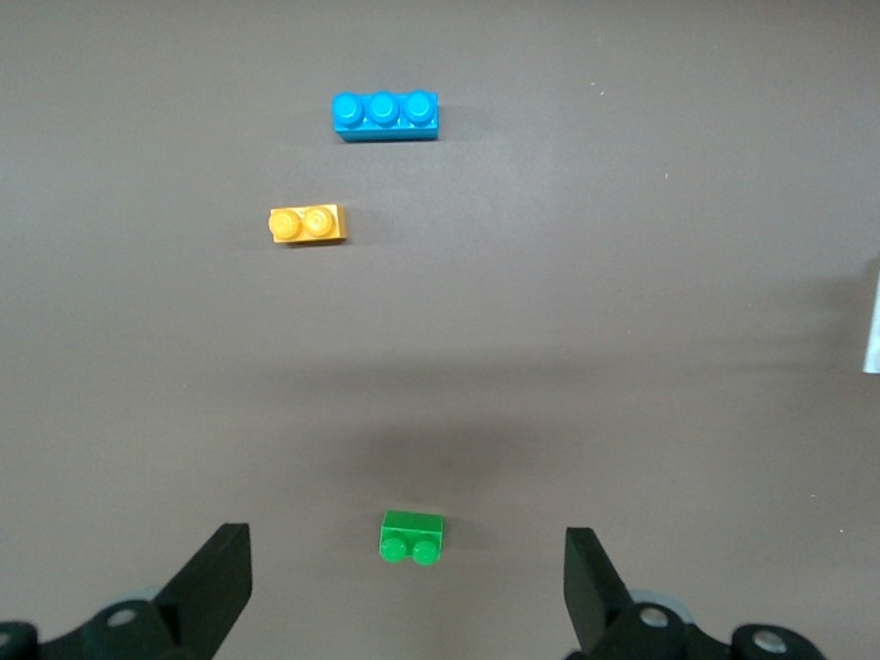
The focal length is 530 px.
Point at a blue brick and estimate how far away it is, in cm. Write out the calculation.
Position in the image: (382, 116)
Endpoints: (333, 116), (437, 116)
Apparent size = 437 - 333 = 104 px
Real size ≈ 9.3 cm
Depth = focal length · real size / apparent size = 530 · 9.3 / 104 = 47.4 cm
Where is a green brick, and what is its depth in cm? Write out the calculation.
Position in the image: (410, 535)
Endpoints: (381, 535), (442, 540)
Apparent size = √((442 - 381)² + (540 - 535)²) = 61 px
Real size ≈ 6.2 cm
Depth = focal length · real size / apparent size = 530 · 6.2 / 61 = 53.9 cm
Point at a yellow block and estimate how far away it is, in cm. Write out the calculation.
Position in the image: (294, 223)
Endpoints: (270, 226), (344, 221)
Apparent size = √((344 - 270)² + (226 - 221)²) = 74 px
Real size ≈ 6.9 cm
Depth = focal length · real size / apparent size = 530 · 6.9 / 74 = 49.4 cm
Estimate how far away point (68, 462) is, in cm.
57.6
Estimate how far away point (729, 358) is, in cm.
55.4
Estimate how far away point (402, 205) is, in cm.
53.1
